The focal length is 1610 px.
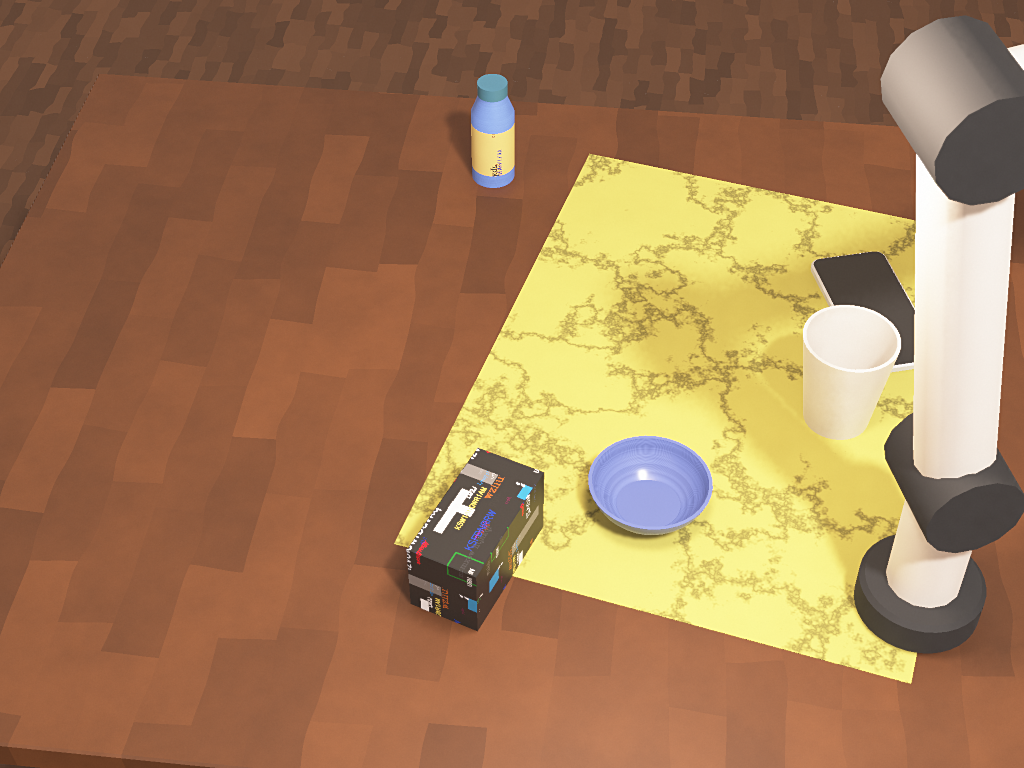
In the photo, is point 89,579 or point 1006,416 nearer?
point 89,579

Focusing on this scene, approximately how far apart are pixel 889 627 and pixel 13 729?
66.7cm

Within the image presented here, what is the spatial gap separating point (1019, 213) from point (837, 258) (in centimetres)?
21.2

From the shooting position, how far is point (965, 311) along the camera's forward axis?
3.285 feet

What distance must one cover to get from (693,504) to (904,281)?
0.370 m

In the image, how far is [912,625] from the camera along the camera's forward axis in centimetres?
122.3

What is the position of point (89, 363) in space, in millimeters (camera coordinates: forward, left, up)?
(1471, 387, 19)

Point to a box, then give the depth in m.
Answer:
(476,538), 1.235 m

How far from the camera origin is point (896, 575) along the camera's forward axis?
1.232 m

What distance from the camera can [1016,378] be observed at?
1.456 m

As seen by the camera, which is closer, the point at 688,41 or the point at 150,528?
the point at 150,528

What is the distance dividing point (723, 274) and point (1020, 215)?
321 millimetres

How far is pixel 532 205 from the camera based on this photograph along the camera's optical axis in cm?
163.0

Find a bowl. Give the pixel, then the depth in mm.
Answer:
(650,484), 1361 mm

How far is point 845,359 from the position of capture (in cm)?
141.4

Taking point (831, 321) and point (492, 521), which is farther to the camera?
point (831, 321)

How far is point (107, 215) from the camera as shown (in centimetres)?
162.0

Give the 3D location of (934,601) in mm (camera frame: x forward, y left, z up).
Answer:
(1227, -323, -166)

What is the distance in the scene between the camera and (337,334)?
1.497 meters
